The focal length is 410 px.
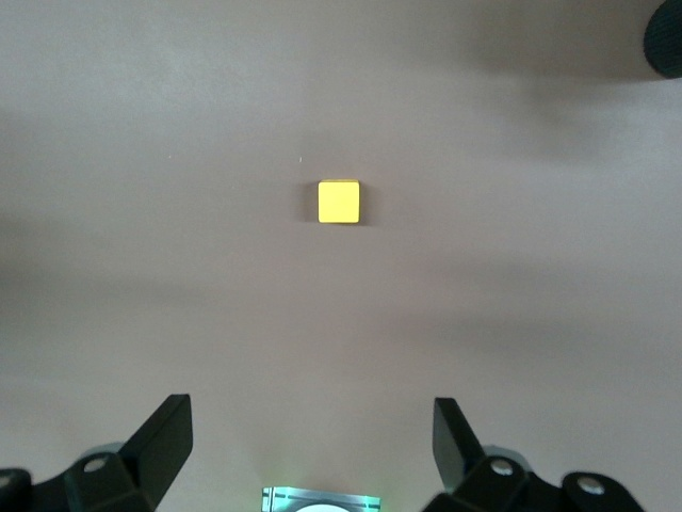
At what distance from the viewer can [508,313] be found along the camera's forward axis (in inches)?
23.04

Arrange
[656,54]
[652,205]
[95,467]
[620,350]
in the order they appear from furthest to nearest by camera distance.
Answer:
1. [620,350]
2. [652,205]
3. [656,54]
4. [95,467]

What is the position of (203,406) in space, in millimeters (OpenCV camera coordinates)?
(-219, 232, 638)

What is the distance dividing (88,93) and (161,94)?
0.311ft

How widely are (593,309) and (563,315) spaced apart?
4.2cm

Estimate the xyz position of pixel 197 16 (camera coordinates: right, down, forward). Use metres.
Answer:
(-0.179, -0.295, 0.500)

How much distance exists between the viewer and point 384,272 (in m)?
0.576

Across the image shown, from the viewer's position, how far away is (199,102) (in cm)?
52.6

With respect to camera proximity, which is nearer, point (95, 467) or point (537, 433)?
point (95, 467)

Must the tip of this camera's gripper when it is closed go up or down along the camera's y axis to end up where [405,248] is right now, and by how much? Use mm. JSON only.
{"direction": "up", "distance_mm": 73}

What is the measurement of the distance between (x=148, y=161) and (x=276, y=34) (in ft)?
0.766

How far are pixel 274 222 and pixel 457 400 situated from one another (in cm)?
38.0

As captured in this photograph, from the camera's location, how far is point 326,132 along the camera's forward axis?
53.1 centimetres

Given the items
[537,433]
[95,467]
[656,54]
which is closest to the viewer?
[95,467]

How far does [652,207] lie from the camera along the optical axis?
543mm

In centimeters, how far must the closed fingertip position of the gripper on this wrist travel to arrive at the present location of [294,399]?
49.6

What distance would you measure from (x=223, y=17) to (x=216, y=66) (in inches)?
2.24

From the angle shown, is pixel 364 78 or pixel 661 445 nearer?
pixel 364 78

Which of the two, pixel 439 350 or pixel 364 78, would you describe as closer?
pixel 364 78

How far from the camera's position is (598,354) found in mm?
597

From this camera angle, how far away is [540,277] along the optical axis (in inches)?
22.49

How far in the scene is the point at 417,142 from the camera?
53.1 cm

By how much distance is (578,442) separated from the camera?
2.081 feet

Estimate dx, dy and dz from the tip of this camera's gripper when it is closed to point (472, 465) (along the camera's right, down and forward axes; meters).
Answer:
(0.046, -0.003, -0.052)

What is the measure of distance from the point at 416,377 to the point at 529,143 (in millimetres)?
361

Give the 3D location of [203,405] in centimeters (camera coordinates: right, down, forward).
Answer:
(-21.9, 23.0, 63.8)

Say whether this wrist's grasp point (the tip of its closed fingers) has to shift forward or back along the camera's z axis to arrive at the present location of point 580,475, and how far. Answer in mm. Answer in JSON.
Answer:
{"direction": "back", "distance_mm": 63}
